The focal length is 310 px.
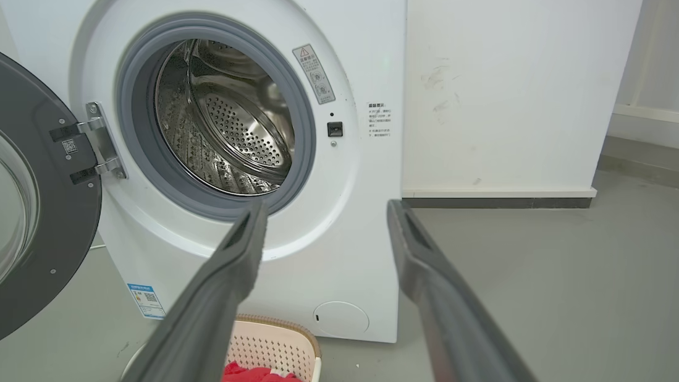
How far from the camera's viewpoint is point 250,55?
422 mm

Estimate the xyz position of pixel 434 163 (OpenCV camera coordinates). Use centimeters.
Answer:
(32.1, -9.4, 106.6)

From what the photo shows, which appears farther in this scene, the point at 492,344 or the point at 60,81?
the point at 60,81

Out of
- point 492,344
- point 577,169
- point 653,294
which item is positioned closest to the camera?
point 492,344

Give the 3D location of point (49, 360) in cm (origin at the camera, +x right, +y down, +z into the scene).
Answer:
(-70.0, 40.9, 66.2)

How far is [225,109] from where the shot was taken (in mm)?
861

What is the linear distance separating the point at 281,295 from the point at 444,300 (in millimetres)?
589

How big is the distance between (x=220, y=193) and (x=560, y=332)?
2.606 feet

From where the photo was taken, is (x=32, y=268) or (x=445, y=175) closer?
(x=32, y=268)

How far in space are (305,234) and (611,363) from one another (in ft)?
2.169

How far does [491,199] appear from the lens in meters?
1.093

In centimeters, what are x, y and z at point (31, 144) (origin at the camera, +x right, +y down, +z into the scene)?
(-45.6, -6.9, 41.1)

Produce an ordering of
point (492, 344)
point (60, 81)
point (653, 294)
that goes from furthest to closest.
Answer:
point (653, 294) → point (60, 81) → point (492, 344)

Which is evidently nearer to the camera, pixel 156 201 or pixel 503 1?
pixel 156 201

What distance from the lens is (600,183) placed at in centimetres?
121.2

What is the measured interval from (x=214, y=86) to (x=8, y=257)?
1.964ft

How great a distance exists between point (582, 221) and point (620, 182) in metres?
0.376

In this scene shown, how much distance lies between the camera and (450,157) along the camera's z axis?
3.441 feet

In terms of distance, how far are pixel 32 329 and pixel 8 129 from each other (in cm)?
69.1

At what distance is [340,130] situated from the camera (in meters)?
0.459

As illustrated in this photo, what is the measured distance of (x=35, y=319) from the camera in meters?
0.772

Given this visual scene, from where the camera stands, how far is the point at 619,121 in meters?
1.232

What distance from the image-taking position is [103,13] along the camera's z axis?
41.7 cm
